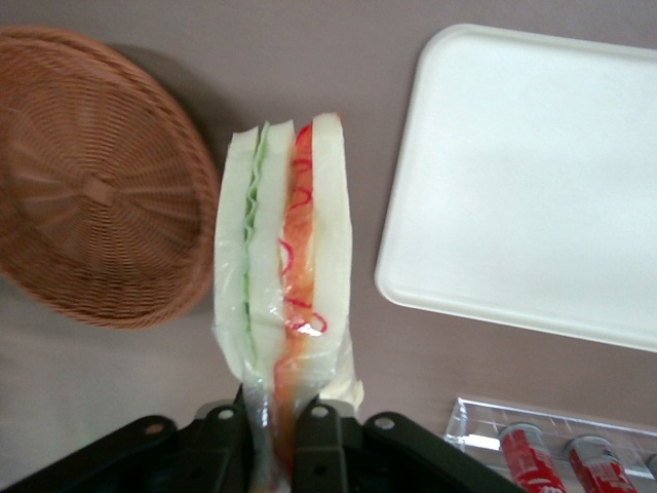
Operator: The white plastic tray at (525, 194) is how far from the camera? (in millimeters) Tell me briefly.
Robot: About 371 mm.
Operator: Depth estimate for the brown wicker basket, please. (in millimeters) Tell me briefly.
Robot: That's 411 mm.
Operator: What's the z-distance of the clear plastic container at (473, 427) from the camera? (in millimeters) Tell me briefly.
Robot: 505 mm.
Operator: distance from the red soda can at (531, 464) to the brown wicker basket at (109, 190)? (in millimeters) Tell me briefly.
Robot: About 547 mm apart.
